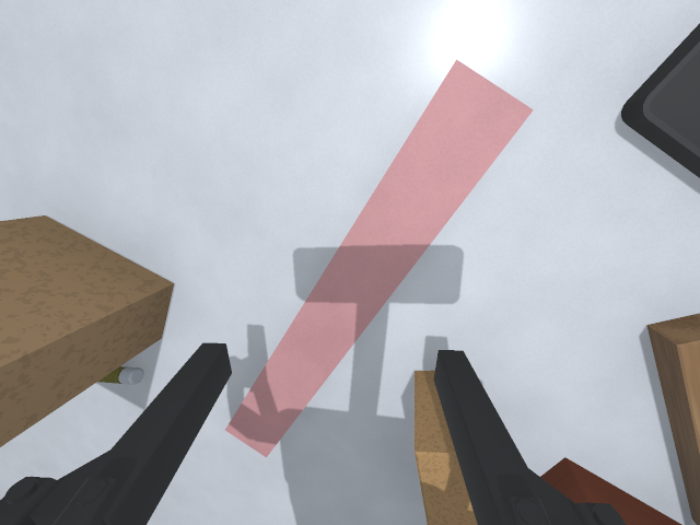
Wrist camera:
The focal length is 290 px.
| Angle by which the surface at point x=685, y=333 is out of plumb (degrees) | 0 |
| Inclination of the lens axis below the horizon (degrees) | 68 |
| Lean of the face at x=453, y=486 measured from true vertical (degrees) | 90 |
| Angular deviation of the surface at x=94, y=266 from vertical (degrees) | 0 |
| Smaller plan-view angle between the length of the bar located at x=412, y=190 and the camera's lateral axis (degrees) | 58 |
